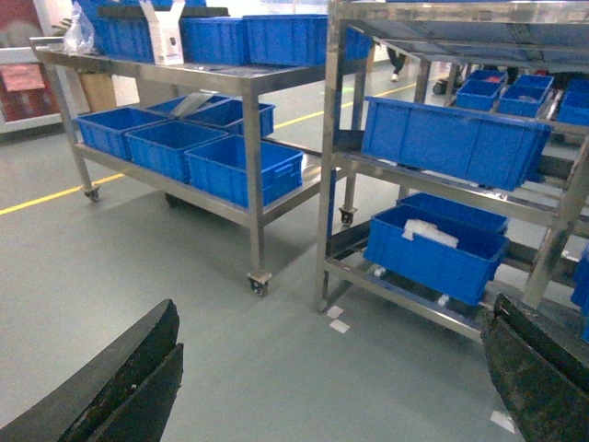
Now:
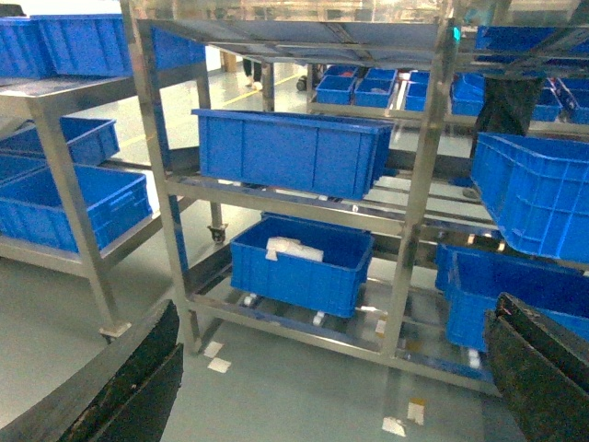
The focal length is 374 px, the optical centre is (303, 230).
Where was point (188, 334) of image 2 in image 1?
[318, 291]
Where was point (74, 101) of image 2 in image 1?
[270, 83]
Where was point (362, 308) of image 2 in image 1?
[482, 307]
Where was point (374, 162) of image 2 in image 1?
[532, 158]
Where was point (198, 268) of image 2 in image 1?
[337, 237]
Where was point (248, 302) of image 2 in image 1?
[377, 274]
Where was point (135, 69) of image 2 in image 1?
[329, 59]
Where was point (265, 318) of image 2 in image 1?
[393, 289]
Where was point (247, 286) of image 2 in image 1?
[378, 260]
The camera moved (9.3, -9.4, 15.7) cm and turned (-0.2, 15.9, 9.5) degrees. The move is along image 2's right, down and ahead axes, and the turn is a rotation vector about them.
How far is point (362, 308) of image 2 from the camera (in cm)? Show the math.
In image 1: (482, 307)
Lens distortion: small
Without the rotation = (482, 307) rotated by (0.2, -15.9, -9.5) degrees = (376, 279)
Parallax in y = 279 - 308 = -29 px
Pixels from centre = 279 - 230 = 49 px
Depth = (focal length * move down - pixels from centre * move ahead) / parallax = (374 * (-9.4) - 49 * 15.7) / (-29) = (-3515.6 - 769.3) / (-29) = -4284.9 / (-29) = 147.8 cm
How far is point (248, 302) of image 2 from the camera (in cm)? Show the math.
In image 1: (377, 274)
Lens distortion: small
Without the rotation = (377, 274) rotated by (0.2, -15.9, -9.5) degrees = (279, 268)
Parallax in y = 268 - 302 = -34 px
Pixels from centre = 268 - 230 = 38 px
Depth = (focal length * move down - pixels from centre * move ahead) / parallax = (374 * (-9.4) - 38 * 15.7) / (-34) = (-3515.6 - 596.6) / (-34) = -4112.2 / (-34) = 120.9 cm
